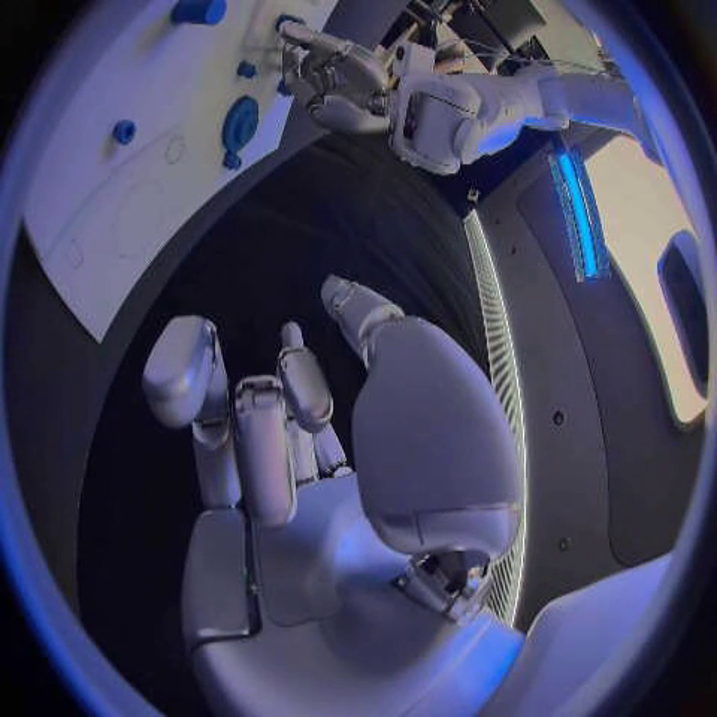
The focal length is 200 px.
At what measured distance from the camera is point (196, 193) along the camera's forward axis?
0.169m

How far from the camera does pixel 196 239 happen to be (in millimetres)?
229

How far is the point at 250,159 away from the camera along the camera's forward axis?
237 millimetres
